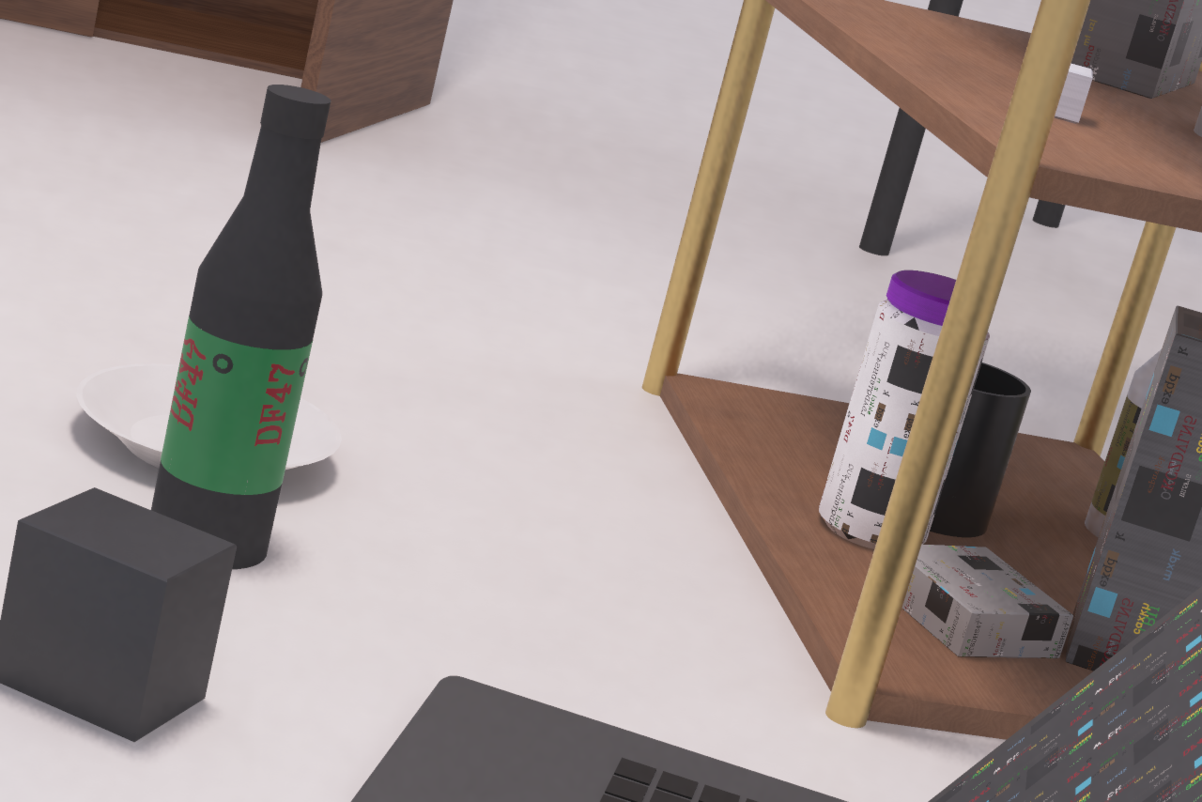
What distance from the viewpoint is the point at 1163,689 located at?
905mm

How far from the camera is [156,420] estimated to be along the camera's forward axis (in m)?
1.282

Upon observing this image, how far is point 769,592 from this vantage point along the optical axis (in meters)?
1.274

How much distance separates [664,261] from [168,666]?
0.991m

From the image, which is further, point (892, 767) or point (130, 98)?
point (130, 98)

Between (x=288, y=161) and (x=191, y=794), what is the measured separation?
0.308 metres

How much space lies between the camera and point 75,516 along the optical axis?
3.162 ft

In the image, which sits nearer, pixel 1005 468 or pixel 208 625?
pixel 208 625

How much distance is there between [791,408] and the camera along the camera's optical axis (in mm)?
1548

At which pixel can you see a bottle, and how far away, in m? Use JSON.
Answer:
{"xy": [249, 341], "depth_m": 1.090}

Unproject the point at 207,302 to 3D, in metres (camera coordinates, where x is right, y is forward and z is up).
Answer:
(-0.185, 1.093, 0.046)

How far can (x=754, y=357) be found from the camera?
1696mm

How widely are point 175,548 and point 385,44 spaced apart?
116.0 centimetres

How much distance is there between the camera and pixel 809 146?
98.58 inches

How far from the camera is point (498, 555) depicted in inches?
48.41

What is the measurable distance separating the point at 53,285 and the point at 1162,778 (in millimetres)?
864

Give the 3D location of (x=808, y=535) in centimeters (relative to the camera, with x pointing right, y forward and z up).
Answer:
(11.8, 132.8, -7.7)

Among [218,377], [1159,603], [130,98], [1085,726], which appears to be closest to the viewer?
[1085,726]
